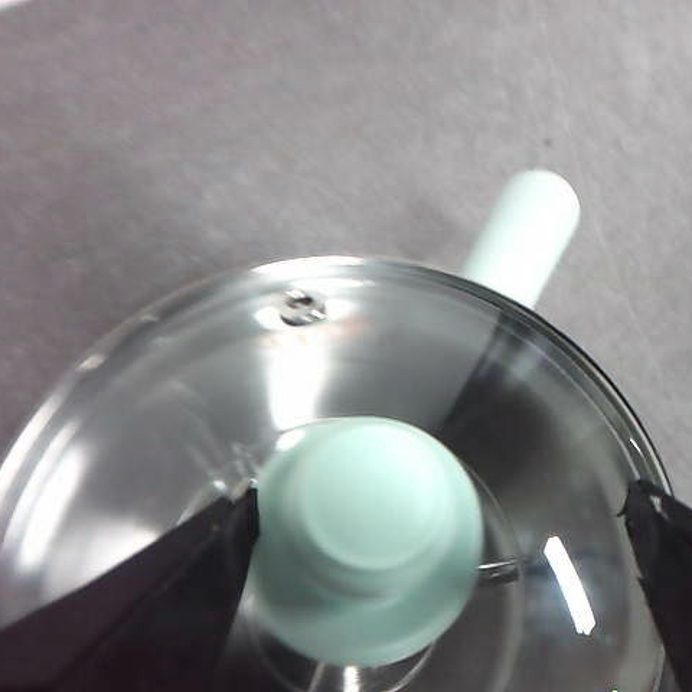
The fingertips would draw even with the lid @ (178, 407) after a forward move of 4.2cm.
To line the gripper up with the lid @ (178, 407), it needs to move 6.6cm to the left.
